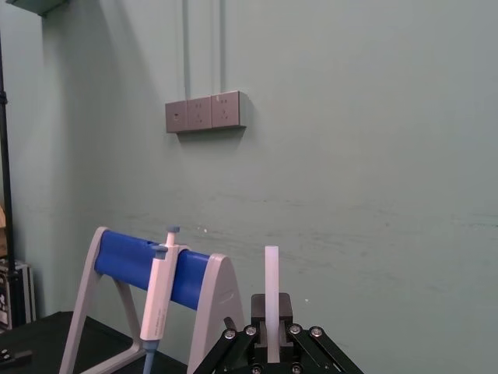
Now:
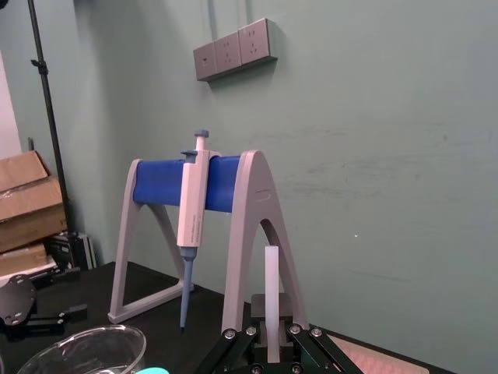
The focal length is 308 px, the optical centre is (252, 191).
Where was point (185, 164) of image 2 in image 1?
[155, 260]
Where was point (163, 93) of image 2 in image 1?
[130, 135]
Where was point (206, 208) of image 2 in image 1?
[171, 300]
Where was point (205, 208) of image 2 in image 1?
[171, 300]
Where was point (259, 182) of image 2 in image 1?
[224, 285]
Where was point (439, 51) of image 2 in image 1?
[385, 150]
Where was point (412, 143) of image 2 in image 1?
[359, 225]
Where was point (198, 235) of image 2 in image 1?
[162, 327]
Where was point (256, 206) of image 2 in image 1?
[220, 307]
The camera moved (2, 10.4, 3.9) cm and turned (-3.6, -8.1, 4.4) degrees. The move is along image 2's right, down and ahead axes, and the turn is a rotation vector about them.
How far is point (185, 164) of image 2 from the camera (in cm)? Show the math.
In image 1: (155, 260)
Lens distortion: small
With the camera's turn undone = (155, 260) rotated by (3.6, 8.1, -4.4) degrees = (207, 243)
Shift in y = 243 - 164 = 79 px
Pixels from centre = 243 - 191 = 52 px
Depth = (focal length · move down - pixels from centre · move ahead) / shift = (308 · 10.4 - 52 · 3.9) / 79 = (3203.2 - 202.8) / 79 = 3000.4 / 79 = 38.0 cm
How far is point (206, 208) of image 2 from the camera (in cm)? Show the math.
In image 1: (171, 300)
Lens distortion: small
With the camera's turn undone = (171, 300) rotated by (3.6, 8.1, -4.4) degrees = (225, 280)
Shift in y = 280 - 208 = 72 px
Pixels from centre = 280 - 191 = 89 px
Depth = (focal length · move down - pixels from centre · move ahead) / shift = (308 · 10.4 - 89 · 3.9) / 72 = (3203.2 - 347.1) / 72 = 2856.1 / 72 = 39.7 cm
